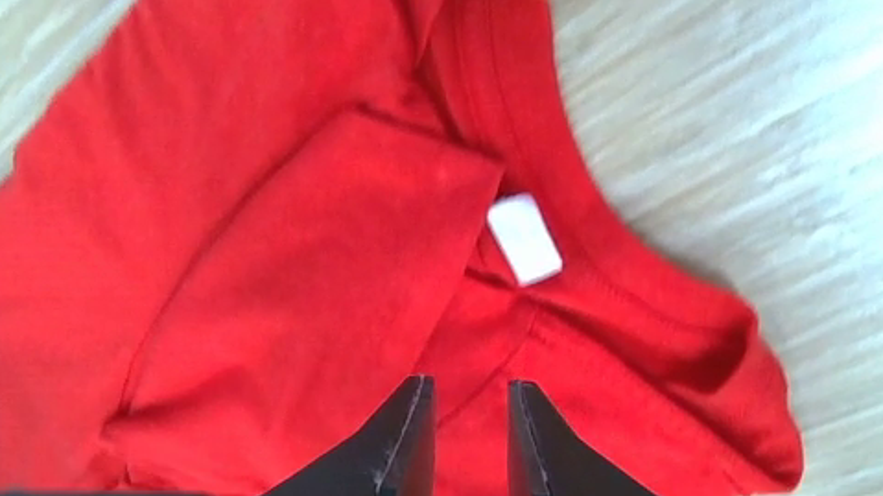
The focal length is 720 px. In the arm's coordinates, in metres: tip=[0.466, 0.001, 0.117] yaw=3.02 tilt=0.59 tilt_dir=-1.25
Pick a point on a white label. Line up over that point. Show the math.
White label: at (517, 218)
Going straight down, the gripper lands at: (543, 277)
Offset right in the picture ≈ -0.009 m
Offset up in the picture ≈ 0.017 m
Picture right, in the arm's axes = (cos(yaw), sin(yaw)) = (cos(3.02), sin(3.02)) = (-0.993, 0.121)
Picture up, in the arm's axes = (-sin(yaw), cos(yaw)) = (-0.121, -0.993)
Move = offset right × picture right + offset up × picture up = -0.009 × (-0.993, 0.121) + 0.017 × (-0.121, -0.993) = (0.007, -0.018) m
Goal = tip + move = (0.466, 0.001) + (0.007, -0.018) = (0.473, -0.017) m
Distance to move = √(0.007² + (-0.018)²) = 0.019 m
Already lined up (within 0.02 m)? 0.019 < 0.02, so yes
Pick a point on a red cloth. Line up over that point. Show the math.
Red cloth: at (233, 236)
Going straight down, the gripper lands at: (543, 277)
Offset right in the picture ≈ -0.113 m
Offset up in the picture ≈ 0.002 m
Picture right, in the arm's axes = (cos(yaw), sin(yaw)) = (cos(3.02), sin(3.02)) = (-0.993, 0.121)
Picture up, in the arm's axes = (-sin(yaw), cos(yaw)) = (-0.121, -0.993)
Move = offset right × picture right + offset up × picture up = -0.113 × (-0.993, 0.121) + 0.002 × (-0.121, -0.993) = (0.112, -0.016) m
Goal = tip + move = (0.466, 0.001) + (0.112, -0.016) = (0.578, -0.015) m
Distance to move = √(0.112² + (-0.016)²) = 0.113 m
Already lined up (within 0.02 m)? 0.113 ≥ 0.02, so no
